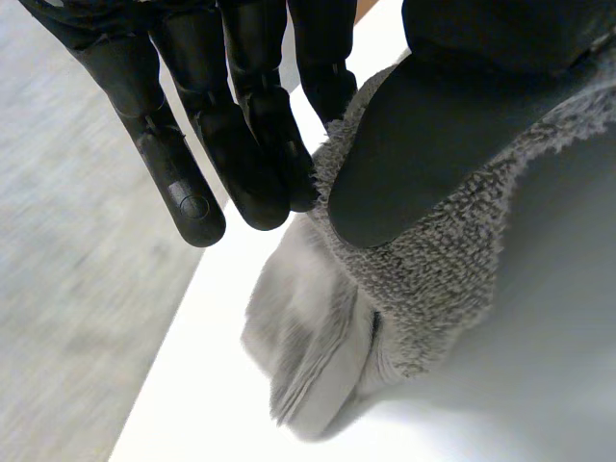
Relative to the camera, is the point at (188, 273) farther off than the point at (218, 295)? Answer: yep
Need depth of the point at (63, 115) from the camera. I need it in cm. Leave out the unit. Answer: 63.4
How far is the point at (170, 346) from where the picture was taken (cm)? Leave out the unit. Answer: 55.3
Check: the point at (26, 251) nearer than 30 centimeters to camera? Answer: nope
